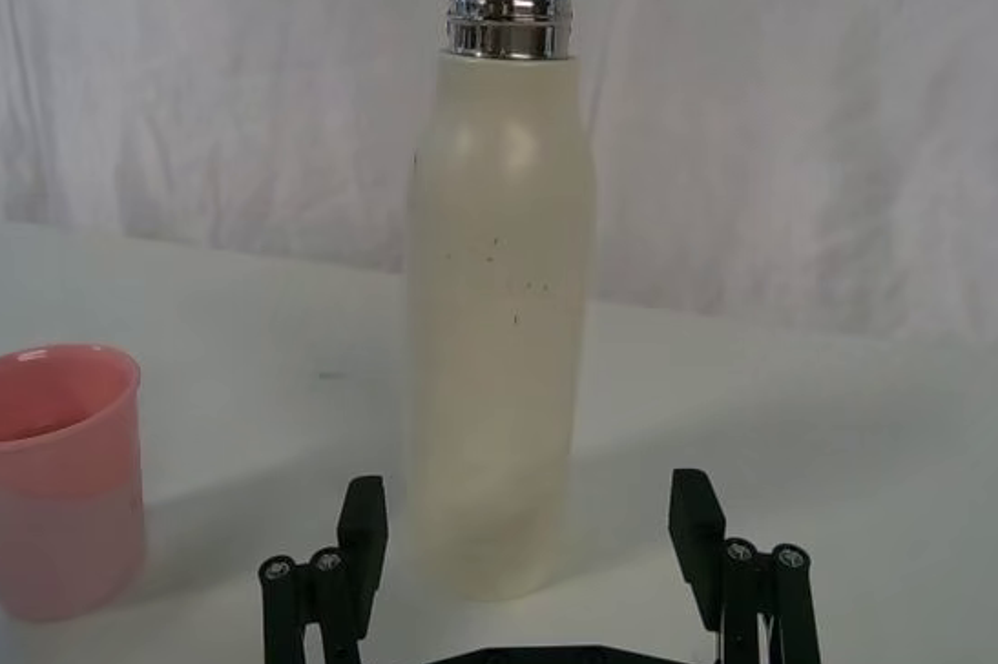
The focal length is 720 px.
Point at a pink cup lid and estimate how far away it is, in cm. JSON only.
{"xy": [39, 475], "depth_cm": 23.3}
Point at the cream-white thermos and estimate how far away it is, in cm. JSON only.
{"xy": [499, 307], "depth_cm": 22.4}
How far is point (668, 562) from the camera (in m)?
0.302
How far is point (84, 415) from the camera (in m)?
0.290
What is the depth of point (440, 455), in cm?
25.4
